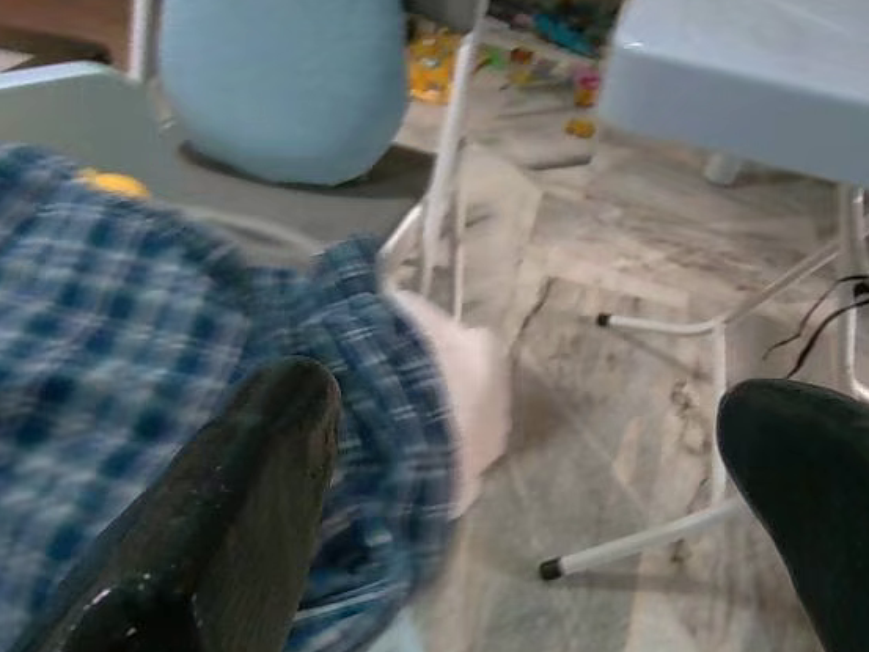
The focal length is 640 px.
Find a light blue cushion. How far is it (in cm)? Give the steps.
Position in the image: (294, 71)
Endpoints: (165, 87), (406, 87)
Apparent size = 406 - 165 = 241 px
Real size ≈ 28.1 cm
Distance from the camera = focal length × real size / apparent size = 640 × 28.1 / 241 = 74.6 cm
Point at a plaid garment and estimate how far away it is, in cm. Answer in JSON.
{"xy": [132, 318], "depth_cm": 21.7}
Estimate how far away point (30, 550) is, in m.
0.171
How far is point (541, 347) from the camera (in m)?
1.229
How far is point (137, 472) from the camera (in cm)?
18.7
